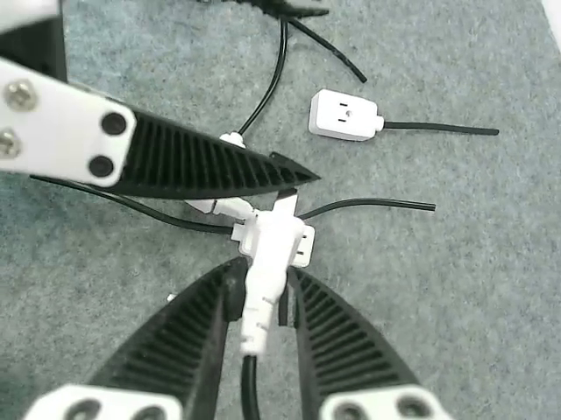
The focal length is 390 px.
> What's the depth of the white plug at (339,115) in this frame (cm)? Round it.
That's 30 cm.
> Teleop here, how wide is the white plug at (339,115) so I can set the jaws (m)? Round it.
The white plug at (339,115): about 0.03 m.
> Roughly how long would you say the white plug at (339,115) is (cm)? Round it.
Around 6 cm long.
